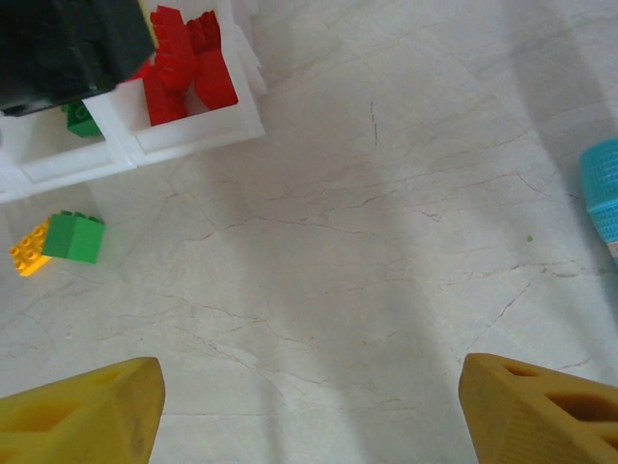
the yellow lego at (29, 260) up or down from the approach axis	down
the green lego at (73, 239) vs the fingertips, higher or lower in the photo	higher
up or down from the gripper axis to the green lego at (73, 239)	down
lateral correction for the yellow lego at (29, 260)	left
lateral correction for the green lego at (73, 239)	left
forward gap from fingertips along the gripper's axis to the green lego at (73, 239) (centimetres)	22.4
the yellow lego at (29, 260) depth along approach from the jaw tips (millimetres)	245
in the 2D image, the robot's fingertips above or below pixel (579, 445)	above
